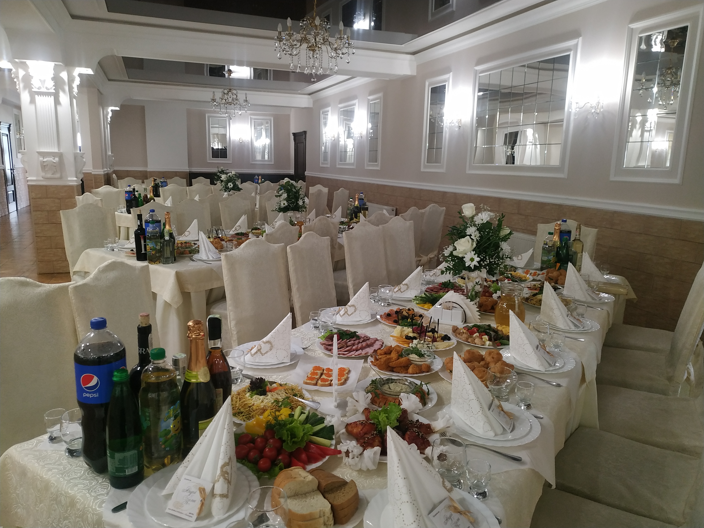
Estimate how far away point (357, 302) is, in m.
1.92
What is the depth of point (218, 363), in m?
1.14
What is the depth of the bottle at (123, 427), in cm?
100.3
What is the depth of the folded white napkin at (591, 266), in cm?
288.1
